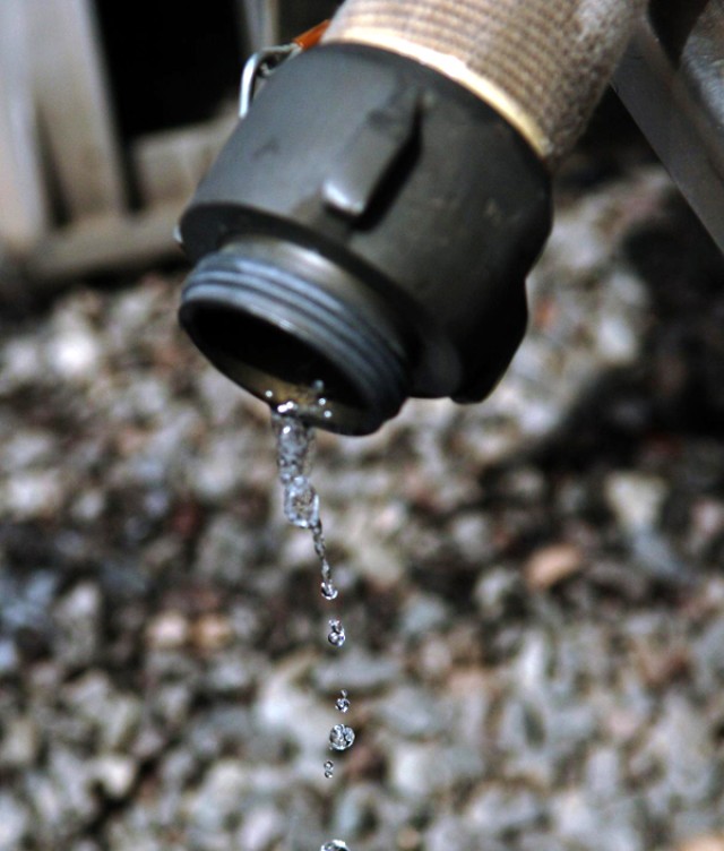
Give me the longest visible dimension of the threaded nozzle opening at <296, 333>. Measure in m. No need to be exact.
approx. 0.06 m
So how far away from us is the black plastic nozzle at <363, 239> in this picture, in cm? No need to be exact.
approx. 45 cm
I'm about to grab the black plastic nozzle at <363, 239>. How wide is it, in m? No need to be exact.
approx. 0.08 m
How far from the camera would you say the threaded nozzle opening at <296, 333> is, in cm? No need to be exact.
approx. 46 cm
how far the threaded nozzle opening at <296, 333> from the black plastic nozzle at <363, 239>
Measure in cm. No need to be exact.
approx. 3 cm
